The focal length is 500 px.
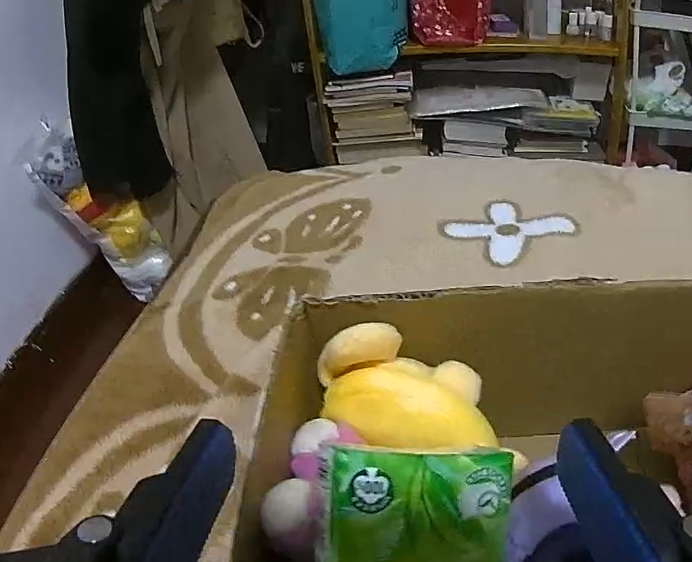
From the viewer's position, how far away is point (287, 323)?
0.187 metres

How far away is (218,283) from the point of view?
0.431 meters

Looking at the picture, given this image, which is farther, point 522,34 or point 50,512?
point 522,34

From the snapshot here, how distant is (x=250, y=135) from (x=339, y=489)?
1.025 metres

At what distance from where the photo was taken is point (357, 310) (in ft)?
0.642

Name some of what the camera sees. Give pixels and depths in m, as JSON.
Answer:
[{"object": "tan flower-patterned blanket", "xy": [567, 201], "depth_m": 0.426}]

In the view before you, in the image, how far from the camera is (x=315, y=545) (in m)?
0.131

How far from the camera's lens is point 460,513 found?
0.121m

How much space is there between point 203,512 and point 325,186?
47.5 centimetres

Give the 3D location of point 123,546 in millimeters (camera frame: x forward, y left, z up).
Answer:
(67, 37, -42)

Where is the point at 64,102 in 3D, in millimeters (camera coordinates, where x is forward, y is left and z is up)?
(982, 663, 412)

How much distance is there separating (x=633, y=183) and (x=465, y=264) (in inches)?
9.01

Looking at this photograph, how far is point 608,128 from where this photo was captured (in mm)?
1017

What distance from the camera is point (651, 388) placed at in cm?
21.2

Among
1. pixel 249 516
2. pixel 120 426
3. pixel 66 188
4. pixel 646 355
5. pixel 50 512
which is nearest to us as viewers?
pixel 249 516

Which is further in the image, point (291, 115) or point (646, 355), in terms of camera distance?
point (291, 115)

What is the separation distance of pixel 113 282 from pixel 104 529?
1.278 m

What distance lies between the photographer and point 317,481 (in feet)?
0.472
